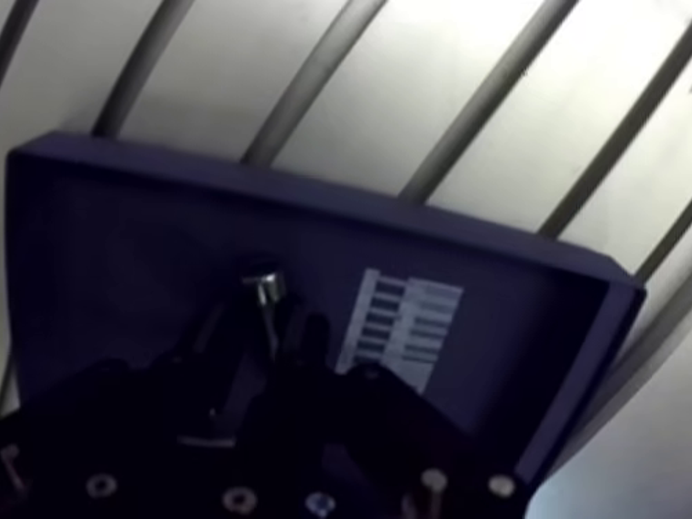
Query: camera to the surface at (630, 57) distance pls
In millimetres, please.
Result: 157 millimeters
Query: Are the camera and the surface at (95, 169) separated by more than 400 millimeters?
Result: no
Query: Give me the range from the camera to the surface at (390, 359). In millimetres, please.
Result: 193 millimeters
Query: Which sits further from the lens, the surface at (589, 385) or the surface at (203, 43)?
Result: the surface at (589, 385)
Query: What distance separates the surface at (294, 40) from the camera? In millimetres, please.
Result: 152 millimeters
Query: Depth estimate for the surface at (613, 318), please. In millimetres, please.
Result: 166 millimeters
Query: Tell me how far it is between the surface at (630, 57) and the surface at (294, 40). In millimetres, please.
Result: 115 millimeters
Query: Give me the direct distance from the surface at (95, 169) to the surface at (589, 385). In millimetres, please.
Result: 189 millimeters
